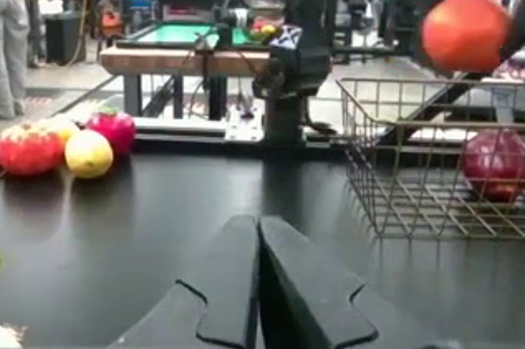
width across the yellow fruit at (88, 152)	5.6 cm
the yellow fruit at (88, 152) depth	65.2 cm
